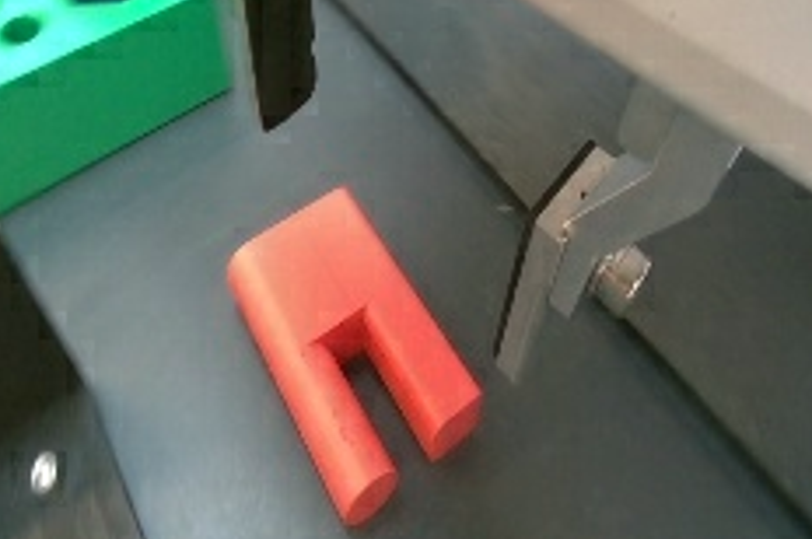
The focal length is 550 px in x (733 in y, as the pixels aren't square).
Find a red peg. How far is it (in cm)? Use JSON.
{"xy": [320, 288], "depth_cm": 22.9}
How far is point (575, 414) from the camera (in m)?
0.23
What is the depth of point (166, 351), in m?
0.24
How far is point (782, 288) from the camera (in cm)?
20.6
